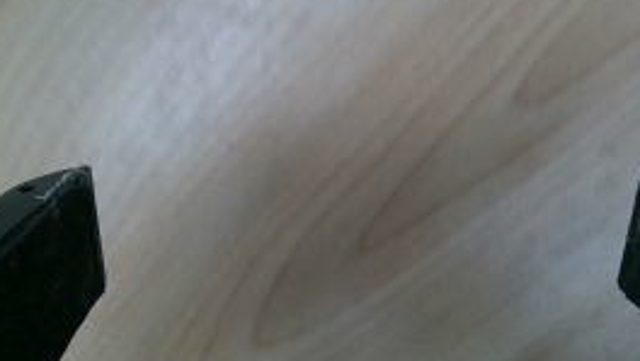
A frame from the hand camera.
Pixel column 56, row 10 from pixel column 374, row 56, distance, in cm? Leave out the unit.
7.9
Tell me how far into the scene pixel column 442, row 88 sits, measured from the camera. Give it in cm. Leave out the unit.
12.1
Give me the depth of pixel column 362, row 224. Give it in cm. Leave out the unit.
13.1
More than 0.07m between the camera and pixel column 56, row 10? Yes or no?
yes
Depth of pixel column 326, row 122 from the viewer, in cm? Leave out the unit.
12.6
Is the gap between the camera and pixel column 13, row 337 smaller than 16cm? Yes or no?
yes
